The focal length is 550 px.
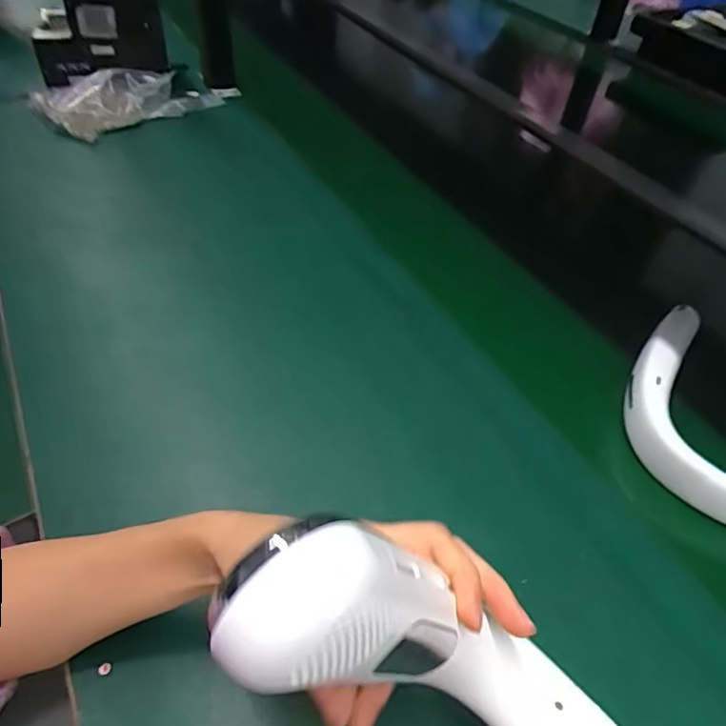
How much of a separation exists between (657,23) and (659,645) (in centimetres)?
132.9

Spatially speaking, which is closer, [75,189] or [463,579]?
[463,579]

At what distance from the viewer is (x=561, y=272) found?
77.91 inches

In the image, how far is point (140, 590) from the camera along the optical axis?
0.964ft

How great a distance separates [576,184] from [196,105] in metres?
1.271

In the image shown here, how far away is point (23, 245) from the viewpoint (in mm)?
587

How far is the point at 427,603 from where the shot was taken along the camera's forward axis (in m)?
0.196

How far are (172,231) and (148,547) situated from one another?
0.410m

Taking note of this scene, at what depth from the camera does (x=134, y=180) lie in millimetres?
679

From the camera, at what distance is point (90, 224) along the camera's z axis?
2.005 feet

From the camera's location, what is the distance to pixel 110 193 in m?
0.648

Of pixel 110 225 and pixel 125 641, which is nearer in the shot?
pixel 125 641

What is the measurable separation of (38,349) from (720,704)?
56.2cm

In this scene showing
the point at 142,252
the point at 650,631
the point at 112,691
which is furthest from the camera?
the point at 142,252

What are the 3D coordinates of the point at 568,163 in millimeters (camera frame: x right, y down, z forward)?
(610, -593, 1639)

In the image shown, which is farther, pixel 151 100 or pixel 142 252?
pixel 151 100

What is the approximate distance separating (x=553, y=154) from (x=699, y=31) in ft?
1.491

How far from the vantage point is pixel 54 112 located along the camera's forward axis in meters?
0.746

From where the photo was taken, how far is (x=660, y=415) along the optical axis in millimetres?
460

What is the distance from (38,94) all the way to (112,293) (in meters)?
0.422

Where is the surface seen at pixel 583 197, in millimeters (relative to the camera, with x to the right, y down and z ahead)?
(696, -521, 1740)

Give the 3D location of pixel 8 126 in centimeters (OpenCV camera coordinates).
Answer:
(-47.2, -31.5, 73.3)

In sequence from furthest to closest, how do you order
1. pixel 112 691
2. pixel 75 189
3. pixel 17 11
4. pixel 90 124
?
pixel 17 11, pixel 90 124, pixel 75 189, pixel 112 691
